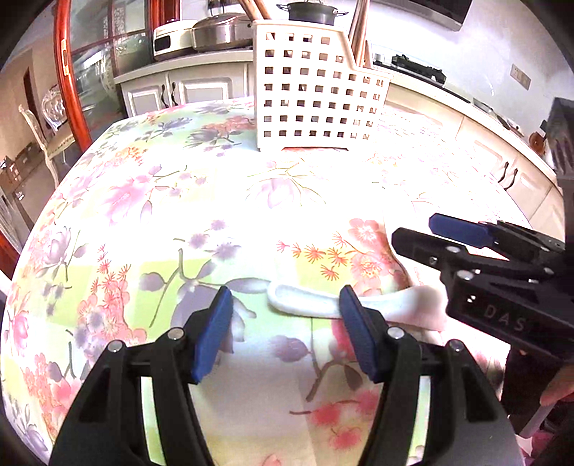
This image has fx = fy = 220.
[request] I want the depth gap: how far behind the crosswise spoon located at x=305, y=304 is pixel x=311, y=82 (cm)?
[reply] ~5cm.
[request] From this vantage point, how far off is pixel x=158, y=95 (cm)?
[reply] ~73cm.
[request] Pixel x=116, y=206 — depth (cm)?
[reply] ~17cm.
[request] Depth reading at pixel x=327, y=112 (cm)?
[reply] ~21cm.
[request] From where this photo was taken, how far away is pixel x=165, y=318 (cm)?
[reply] ~12cm.
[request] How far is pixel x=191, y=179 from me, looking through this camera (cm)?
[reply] ~20cm.
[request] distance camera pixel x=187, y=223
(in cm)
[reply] ~17cm.
